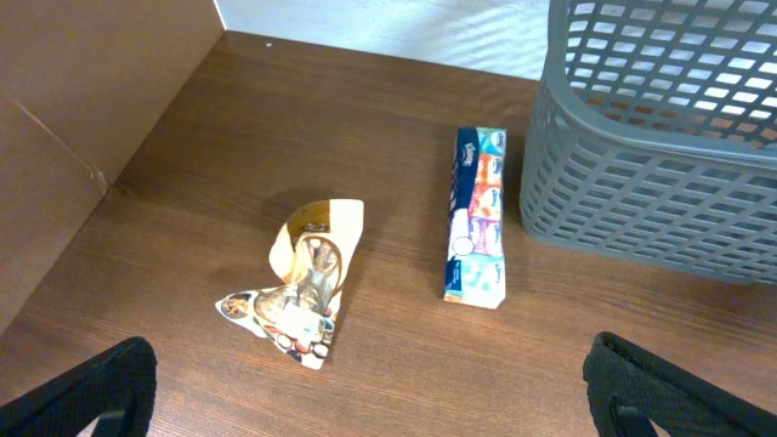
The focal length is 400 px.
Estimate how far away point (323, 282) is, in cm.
51.2
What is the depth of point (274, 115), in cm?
69.4
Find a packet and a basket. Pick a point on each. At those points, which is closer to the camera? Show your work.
Packet: pixel (287, 313), depth ≈ 47.6 cm
Basket: pixel (648, 180), depth ≈ 36.9 cm
Comparison: 36.9 < 47.6
Closer to the camera: basket
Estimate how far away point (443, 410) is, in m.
0.46
